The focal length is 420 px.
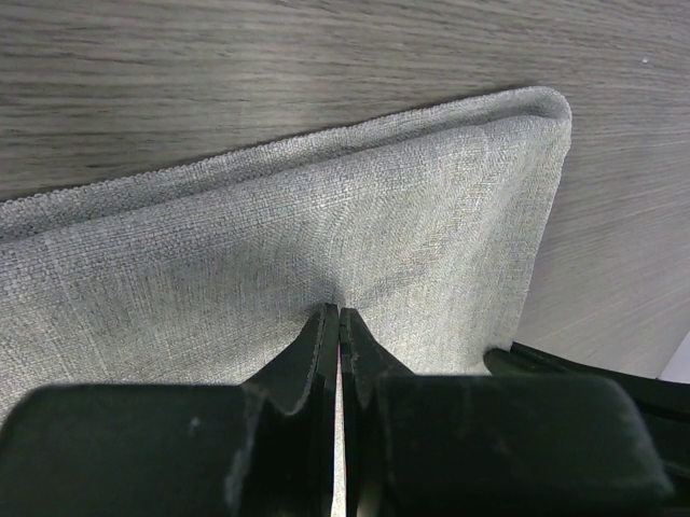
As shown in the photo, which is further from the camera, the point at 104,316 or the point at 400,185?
the point at 400,185

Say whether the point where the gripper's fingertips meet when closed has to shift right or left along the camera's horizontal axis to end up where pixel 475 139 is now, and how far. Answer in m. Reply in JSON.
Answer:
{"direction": "right", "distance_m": 0.048}

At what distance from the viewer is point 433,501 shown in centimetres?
2.9

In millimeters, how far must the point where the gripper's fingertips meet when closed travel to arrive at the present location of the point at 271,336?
24

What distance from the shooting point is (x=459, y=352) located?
0.216m

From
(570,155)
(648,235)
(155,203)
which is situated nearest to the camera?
(155,203)

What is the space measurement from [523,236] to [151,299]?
0.502 ft

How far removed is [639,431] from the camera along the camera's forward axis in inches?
1.26

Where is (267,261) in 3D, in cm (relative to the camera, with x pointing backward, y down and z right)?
(-12.5, 0.0, -2.3)

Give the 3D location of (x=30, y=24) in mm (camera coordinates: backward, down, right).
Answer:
(-78, -44, -59)

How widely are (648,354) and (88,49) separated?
58.7 centimetres

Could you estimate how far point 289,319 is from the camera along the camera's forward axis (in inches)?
5.61

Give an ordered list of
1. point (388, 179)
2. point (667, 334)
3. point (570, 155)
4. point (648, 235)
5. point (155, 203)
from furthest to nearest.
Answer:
point (667, 334)
point (648, 235)
point (570, 155)
point (388, 179)
point (155, 203)

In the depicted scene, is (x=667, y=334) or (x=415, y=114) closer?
(x=415, y=114)

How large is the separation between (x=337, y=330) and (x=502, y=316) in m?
0.124

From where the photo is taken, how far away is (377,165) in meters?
0.130

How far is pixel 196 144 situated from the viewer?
0.342ft

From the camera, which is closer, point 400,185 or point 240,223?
point 240,223

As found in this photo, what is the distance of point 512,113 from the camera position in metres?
0.161

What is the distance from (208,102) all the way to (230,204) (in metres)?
0.025

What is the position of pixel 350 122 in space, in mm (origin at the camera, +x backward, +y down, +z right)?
(-125, -41, 1)

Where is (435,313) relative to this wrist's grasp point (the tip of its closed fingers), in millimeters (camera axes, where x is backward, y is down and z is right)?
(-39, 5, 43)

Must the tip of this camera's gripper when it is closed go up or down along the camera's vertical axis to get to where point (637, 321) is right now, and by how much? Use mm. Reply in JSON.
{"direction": "down", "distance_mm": 39}

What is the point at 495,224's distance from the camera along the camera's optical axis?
17.9 centimetres

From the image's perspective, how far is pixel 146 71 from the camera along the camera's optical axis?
0.091m

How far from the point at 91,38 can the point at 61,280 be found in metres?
0.053

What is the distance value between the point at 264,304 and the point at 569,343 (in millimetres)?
274
